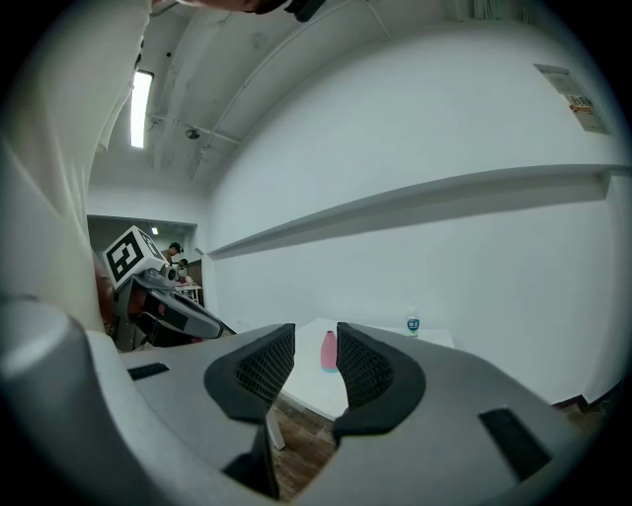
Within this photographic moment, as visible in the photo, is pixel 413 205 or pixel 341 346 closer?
pixel 341 346

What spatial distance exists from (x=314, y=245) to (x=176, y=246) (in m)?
3.181

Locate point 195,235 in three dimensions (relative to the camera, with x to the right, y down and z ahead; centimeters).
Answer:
(-279.0, -40.4, 296.4)

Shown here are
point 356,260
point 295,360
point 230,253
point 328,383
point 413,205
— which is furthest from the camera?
point 230,253

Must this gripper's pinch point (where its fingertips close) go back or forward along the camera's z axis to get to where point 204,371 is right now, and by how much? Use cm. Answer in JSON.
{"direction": "back", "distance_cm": 6.1}

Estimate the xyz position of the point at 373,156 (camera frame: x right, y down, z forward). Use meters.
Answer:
(0.331, -0.534, 0.714)

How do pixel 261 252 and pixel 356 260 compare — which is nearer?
pixel 356 260

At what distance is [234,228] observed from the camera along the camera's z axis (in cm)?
179.8

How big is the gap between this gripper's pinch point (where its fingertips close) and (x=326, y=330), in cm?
83.2

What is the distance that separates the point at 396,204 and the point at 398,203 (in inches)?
0.50

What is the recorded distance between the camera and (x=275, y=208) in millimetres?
1243

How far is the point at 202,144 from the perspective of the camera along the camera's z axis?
1792 millimetres

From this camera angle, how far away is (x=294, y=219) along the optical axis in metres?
1.091

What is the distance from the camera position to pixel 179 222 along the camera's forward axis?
99.54 inches

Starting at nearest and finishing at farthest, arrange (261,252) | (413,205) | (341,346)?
(341,346), (413,205), (261,252)

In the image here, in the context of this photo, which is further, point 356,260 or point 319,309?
point 319,309

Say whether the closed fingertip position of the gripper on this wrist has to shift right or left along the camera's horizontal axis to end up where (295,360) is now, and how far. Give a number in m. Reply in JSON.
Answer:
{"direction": "left", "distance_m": 0.069}

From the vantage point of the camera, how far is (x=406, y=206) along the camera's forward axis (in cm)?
74.9

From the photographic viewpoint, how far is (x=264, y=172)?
1398 millimetres

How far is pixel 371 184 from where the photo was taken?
72.7 centimetres

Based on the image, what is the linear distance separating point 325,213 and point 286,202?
35.8 cm

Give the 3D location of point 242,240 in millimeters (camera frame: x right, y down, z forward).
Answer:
(-869, -149, 1714)

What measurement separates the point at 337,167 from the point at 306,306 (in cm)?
106.0

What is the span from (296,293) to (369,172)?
1058 mm

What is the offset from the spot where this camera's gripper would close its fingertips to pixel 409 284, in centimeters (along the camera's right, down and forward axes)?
(53.1, 11.9, 62.6)

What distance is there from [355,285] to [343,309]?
20.0cm

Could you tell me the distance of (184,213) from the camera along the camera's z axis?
257.5cm
